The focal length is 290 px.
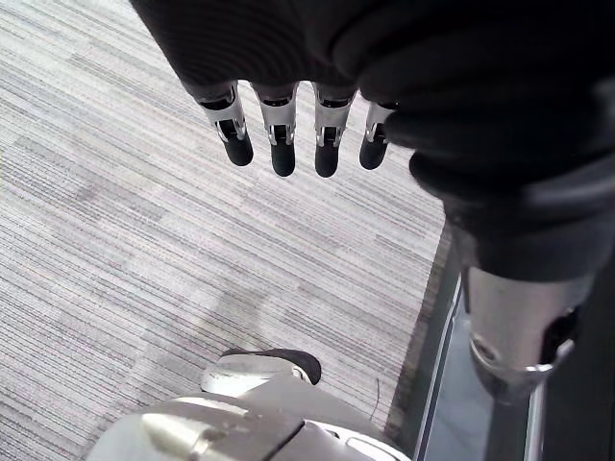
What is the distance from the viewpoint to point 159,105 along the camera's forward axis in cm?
69.9

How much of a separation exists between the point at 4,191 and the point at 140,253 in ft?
0.956

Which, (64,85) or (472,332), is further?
(64,85)

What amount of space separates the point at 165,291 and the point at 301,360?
295 millimetres

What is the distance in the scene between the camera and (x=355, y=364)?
23.10 inches

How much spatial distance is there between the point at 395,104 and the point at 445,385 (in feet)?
1.691

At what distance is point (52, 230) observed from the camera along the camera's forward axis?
0.564m

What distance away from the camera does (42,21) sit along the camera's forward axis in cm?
71.9

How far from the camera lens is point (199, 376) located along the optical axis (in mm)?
533

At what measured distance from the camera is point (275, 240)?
0.644 metres

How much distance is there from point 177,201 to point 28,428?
1.495 ft

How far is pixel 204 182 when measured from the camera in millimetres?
657

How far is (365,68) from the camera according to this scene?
62mm

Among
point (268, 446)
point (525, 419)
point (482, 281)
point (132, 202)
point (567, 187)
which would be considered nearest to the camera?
point (567, 187)

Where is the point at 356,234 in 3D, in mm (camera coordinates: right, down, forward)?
(97, -14, 685)

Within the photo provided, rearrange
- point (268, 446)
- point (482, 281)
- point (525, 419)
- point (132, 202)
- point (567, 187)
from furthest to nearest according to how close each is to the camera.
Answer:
point (132, 202) > point (525, 419) > point (268, 446) > point (482, 281) > point (567, 187)

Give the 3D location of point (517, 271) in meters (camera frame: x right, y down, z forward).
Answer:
(0.046, 0.007, 0.067)

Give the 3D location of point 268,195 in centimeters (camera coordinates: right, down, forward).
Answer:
(-11.0, -10.5, 67.7)

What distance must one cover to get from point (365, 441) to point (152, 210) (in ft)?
2.003

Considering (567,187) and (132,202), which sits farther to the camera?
(132,202)

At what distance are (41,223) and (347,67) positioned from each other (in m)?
0.734

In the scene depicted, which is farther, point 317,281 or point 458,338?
point 317,281

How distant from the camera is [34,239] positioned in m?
0.552
